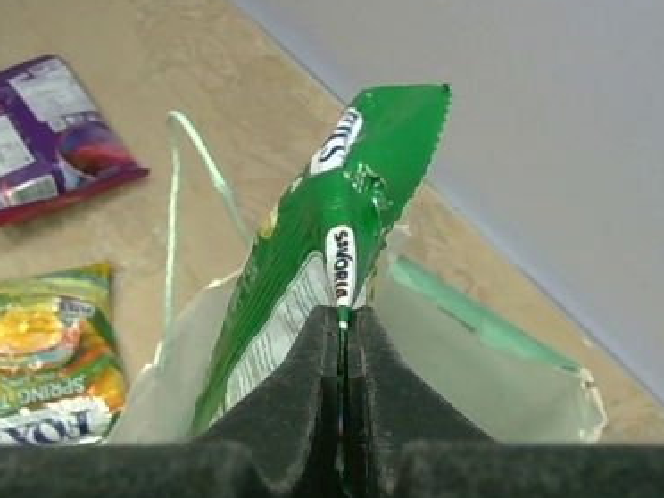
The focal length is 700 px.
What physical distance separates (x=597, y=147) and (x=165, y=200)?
36.6 centimetres

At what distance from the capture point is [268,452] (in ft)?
0.25

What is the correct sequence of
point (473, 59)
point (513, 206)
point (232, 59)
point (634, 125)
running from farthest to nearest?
1. point (232, 59)
2. point (513, 206)
3. point (473, 59)
4. point (634, 125)

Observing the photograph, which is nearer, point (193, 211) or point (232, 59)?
point (193, 211)

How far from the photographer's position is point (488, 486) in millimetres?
33

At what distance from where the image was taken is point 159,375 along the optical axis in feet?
1.01

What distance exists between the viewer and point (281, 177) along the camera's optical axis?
65.7cm

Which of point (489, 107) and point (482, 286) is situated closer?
point (489, 107)

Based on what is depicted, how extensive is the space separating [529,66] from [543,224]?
150 mm

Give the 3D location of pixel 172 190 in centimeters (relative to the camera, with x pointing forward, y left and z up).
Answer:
(62.4, 14.1, 5.2)

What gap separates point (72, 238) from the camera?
588 millimetres

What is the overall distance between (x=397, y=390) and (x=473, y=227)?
0.60 m

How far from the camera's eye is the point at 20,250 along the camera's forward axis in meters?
0.57

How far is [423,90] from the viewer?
0.20 m

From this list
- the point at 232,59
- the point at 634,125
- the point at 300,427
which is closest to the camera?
the point at 300,427

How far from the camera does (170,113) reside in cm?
65.4

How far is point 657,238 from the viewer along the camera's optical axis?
1.800 ft

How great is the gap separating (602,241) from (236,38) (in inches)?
16.33

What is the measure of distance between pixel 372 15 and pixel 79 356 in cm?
38.5

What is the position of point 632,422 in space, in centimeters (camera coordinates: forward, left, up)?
(61.6, -26.8, -15.4)

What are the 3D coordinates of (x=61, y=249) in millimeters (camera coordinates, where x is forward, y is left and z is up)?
(582, 223, 0)

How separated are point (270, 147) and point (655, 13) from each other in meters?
0.35

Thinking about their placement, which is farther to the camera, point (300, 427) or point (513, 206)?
point (513, 206)
